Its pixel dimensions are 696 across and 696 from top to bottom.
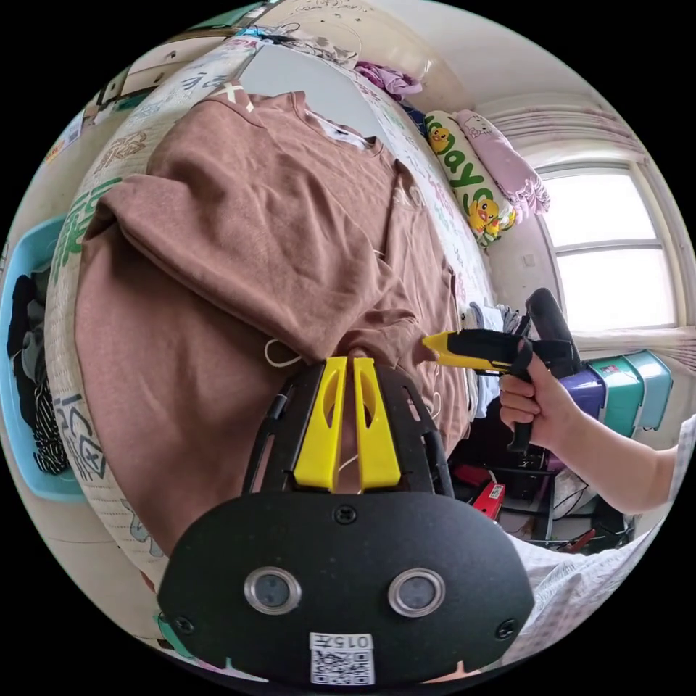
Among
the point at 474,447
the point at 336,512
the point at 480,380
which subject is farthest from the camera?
the point at 474,447

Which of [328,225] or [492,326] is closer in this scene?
[328,225]

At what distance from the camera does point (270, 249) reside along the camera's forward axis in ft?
0.522

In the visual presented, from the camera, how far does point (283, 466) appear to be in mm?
63

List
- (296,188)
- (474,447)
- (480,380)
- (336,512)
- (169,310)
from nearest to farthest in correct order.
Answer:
(336,512), (169,310), (296,188), (480,380), (474,447)

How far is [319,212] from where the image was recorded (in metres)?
0.188

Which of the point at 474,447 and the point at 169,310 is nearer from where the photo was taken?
the point at 169,310

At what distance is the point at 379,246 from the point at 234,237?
0.675 feet

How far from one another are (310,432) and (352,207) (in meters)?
0.289

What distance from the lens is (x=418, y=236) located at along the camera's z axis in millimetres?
369

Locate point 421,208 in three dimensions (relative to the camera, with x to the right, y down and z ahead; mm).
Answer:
(164, -337, 378)

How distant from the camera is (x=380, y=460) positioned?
0.067m

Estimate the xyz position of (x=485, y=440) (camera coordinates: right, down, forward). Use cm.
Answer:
(85.8, 53.8, 105.7)

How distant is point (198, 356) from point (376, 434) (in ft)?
0.432

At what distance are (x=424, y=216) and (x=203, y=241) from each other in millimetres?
459

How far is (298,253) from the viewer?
0.173 meters

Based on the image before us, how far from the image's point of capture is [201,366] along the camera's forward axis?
124 mm

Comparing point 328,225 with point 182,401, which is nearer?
point 182,401

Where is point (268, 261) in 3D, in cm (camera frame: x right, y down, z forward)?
(-7.1, -8.2, 15.8)

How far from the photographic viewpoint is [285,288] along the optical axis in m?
0.164

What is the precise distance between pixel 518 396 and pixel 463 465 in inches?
48.07

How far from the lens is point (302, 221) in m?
0.173
